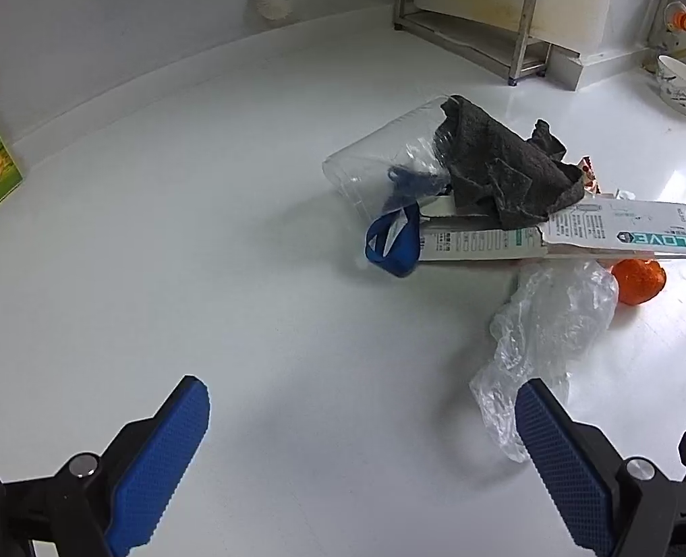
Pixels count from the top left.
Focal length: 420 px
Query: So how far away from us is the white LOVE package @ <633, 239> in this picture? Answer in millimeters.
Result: 193
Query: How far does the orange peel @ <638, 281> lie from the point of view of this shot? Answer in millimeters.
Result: 225
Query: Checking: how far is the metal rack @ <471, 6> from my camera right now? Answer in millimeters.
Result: 412
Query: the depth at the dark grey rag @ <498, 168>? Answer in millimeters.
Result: 213
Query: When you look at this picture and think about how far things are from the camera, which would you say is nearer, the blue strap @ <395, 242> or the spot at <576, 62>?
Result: blue strap @ <395, 242>
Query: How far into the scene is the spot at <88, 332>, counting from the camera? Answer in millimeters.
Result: 240
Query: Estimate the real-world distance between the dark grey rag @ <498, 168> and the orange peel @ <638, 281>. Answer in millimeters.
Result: 129
